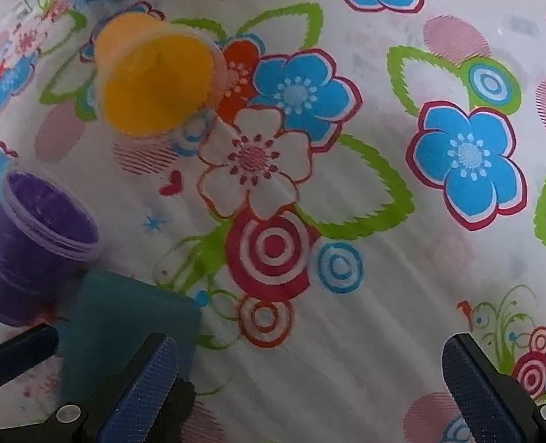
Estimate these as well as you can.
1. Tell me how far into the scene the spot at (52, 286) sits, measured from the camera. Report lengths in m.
0.175 metres.
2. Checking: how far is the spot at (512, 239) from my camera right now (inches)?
Somewhere near 7.0 inches.
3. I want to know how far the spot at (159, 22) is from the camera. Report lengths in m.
The camera is 0.186 metres from the spot at (159, 22).
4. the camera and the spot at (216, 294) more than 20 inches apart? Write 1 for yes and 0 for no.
0
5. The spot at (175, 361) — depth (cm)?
It's roughly 11.3 centimetres from the lens.
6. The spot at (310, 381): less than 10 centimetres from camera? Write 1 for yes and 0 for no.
0
